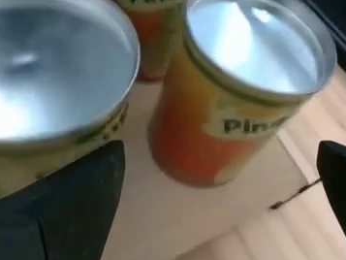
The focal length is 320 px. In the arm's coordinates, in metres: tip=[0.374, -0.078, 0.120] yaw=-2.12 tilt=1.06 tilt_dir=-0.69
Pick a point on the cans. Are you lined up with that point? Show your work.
Cans: at (254, 36)
Spot straight below the gripper: (176, 226)
Offset right in the picture ≈ 0.010 m
Offset up in the picture ≈ 0.048 m
Picture right, in the arm's axes = (cos(yaw), sin(yaw)) = (cos(-2.12), sin(-2.12)) = (-0.522, -0.853)
Picture up, in the arm's axes = (-sin(yaw), cos(yaw)) = (0.853, -0.522)
Move = offset right × picture right + offset up × picture up = 0.010 × (-0.522, -0.853) + 0.048 × (0.853, -0.522) = (0.036, -0.034) m
Goal = tip + move = (0.374, -0.078) + (0.036, -0.034) = (0.410, -0.112) m
Distance to move = √(0.036² + (-0.034)²) = 0.050 m
Lined up (within 0.02 m)? 0.050 ≥ 0.02, so no
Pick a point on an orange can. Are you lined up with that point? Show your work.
Orange can: at (242, 87)
Spot straight below the gripper: (176, 226)
Offset right in the picture ≈ 0.003 m
Offset up in the picture ≈ 0.020 m
Picture right, in the arm's axes = (cos(yaw), sin(yaw)) = (cos(-2.12), sin(-2.12)) = (-0.522, -0.853)
Picture up, in the arm's axes = (-sin(yaw), cos(yaw)) = (0.853, -0.522)
Move = offset right × picture right + offset up × picture up = 0.003 × (-0.522, -0.853) + 0.020 × (0.853, -0.522) = (0.015, -0.013) m
Goal = tip + move = (0.374, -0.078) + (0.015, -0.013) = (0.389, -0.091) m
Distance to move = √(0.015² + (-0.013)²) = 0.01985 m
Lined up (within 0.02 m)? 0.01985 < 0.02, so yes
